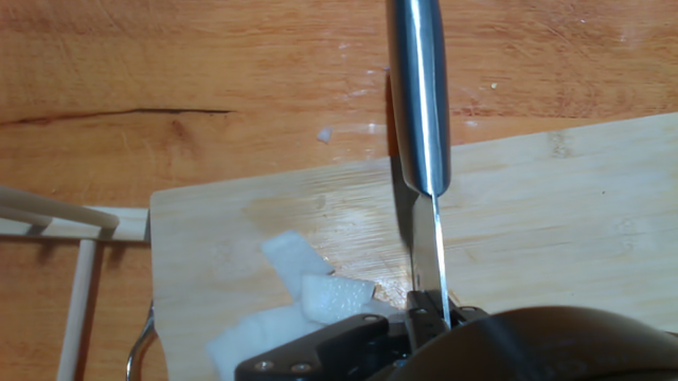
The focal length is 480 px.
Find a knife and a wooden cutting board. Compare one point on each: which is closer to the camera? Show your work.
Knife: at (415, 21), depth ≈ 17.7 cm
Wooden cutting board: at (561, 196), depth ≈ 26.3 cm
Comparison: 17.7 < 26.3
Closer to the camera: knife
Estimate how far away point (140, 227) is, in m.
0.281
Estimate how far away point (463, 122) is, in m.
0.296
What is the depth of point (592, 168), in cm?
26.4
